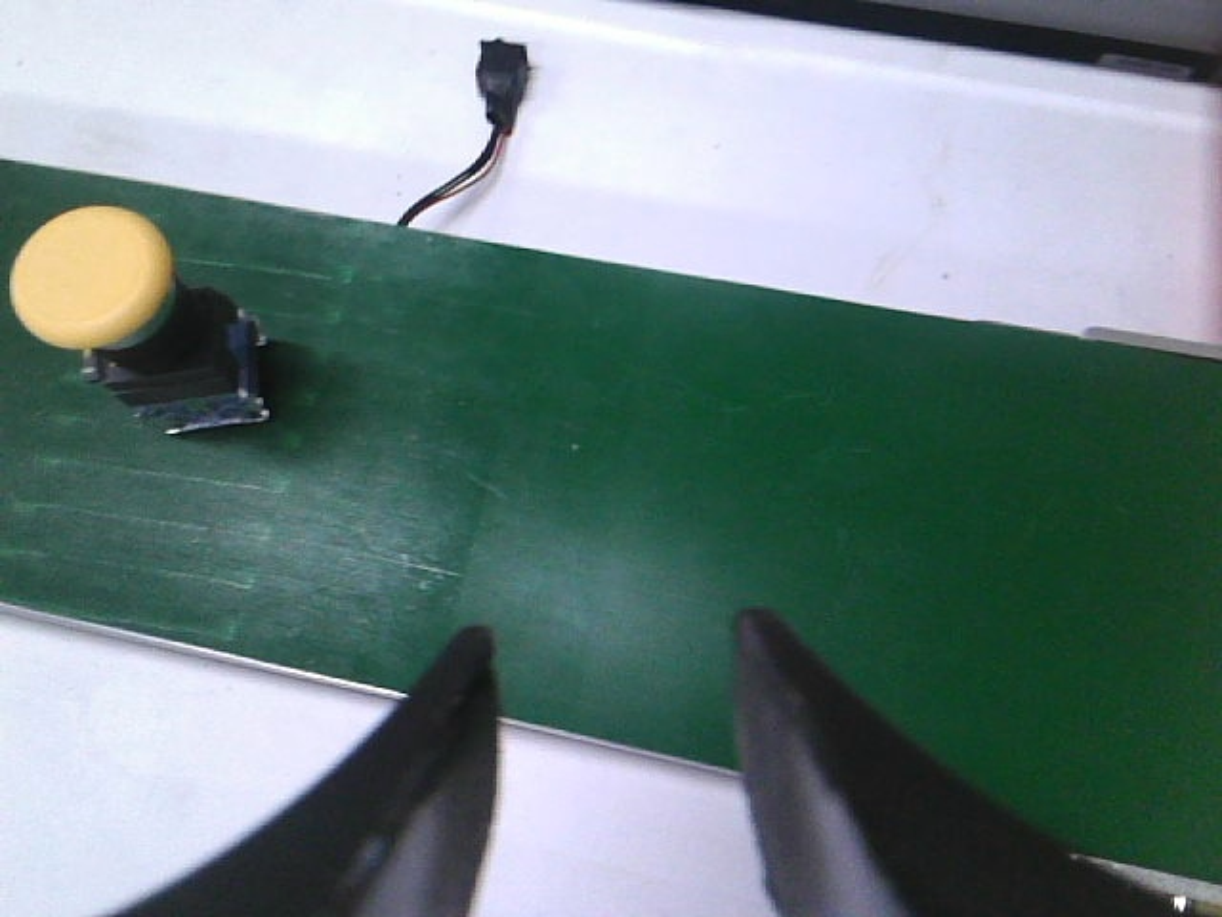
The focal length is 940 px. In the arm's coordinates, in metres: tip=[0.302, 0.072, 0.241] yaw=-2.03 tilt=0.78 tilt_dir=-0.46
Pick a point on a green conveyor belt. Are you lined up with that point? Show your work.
Green conveyor belt: at (583, 457)
Where the gripper would land if it went straight down: (631, 799)
Offset right in the picture ≈ -0.012 m
Offset up in the picture ≈ 0.092 m
Picture right, in the arm's axes = (cos(yaw), sin(yaw)) = (cos(-2.03), sin(-2.03)) = (-0.443, -0.896)
Picture up, in the arm's axes = (-sin(yaw), cos(yaw)) = (0.896, -0.443)
Move = offset right × picture right + offset up × picture up = -0.012 × (-0.443, -0.896) + 0.092 × (0.896, -0.443) = (0.088, -0.030) m
Goal = tip + move = (0.302, 0.072) + (0.088, -0.030) = (0.390, 0.042) m
Length of the move = √(0.088² + (-0.030)²) = 0.093 m
Lined up (within 0.02 m)? 0.093 ≥ 0.02, so no
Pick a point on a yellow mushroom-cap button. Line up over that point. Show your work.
Yellow mushroom-cap button: at (90, 281)
Where the gripper would land if it went straight down: (631, 799)
Offset right in the picture ≈ -0.125 m
Offset up in the picture ≈ 0.109 m
Picture right, in the arm's axes = (cos(yaw), sin(yaw)) = (cos(-2.03), sin(-2.03)) = (-0.443, -0.896)
Picture up, in the arm's axes = (-sin(yaw), cos(yaw)) = (0.896, -0.443)
Move = offset right × picture right + offset up × picture up = -0.125 × (-0.443, -0.896) + 0.109 × (0.896, -0.443) = (0.153, 0.064) m
Goal = tip + move = (0.302, 0.072) + (0.153, 0.064) = (0.455, 0.136) m
Length of the move = √(0.153² + 0.064²) = 0.166 m
Already lined up (within 0.02 m)? 0.166 ≥ 0.02, so no
